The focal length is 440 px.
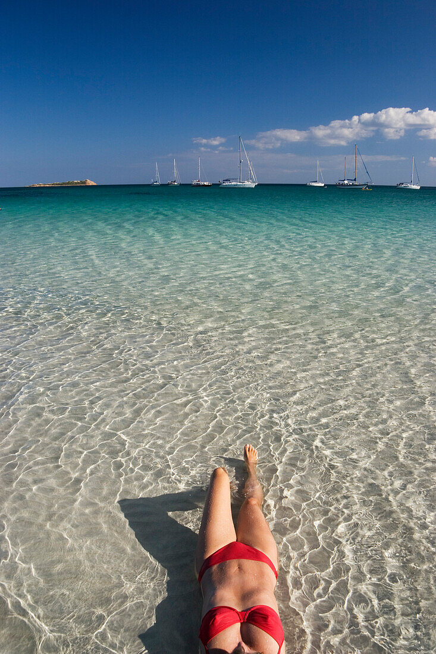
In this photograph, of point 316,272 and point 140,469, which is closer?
point 140,469

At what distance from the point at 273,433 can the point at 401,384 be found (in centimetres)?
193

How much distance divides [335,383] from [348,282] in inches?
201

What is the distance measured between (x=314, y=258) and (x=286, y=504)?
10085 mm

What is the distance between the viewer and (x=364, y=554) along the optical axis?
3098 mm

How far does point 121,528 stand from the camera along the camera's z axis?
3.32 metres

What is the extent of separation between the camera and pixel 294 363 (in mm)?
5945

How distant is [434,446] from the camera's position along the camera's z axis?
13.9ft

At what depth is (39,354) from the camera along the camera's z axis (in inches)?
244

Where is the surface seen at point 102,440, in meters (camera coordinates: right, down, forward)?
(-1.14, 1.12, 4.32)

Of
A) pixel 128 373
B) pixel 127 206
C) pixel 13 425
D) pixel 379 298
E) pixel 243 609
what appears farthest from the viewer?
pixel 127 206

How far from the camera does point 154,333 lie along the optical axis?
6.98 m

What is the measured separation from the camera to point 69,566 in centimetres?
298

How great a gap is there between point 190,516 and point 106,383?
93.4 inches

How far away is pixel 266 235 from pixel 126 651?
16.7 m

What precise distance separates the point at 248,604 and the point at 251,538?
591 millimetres

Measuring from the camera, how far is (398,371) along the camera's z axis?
569cm

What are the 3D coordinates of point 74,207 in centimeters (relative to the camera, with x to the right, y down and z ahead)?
(-1255, -1044, 3841)

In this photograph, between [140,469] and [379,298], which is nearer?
[140,469]

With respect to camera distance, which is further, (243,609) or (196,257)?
(196,257)

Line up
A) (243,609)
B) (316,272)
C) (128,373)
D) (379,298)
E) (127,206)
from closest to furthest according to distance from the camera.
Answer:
(243,609) < (128,373) < (379,298) < (316,272) < (127,206)

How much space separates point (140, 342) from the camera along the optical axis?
6.64 metres

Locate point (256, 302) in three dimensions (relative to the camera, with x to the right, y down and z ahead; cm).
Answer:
(74, -46, 845)
